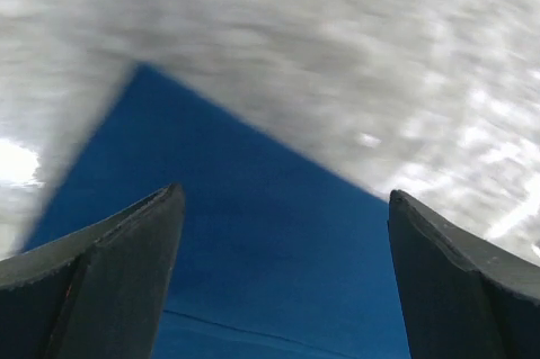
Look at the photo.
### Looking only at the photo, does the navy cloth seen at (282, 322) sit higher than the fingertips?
no

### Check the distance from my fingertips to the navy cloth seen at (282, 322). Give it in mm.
~119 mm

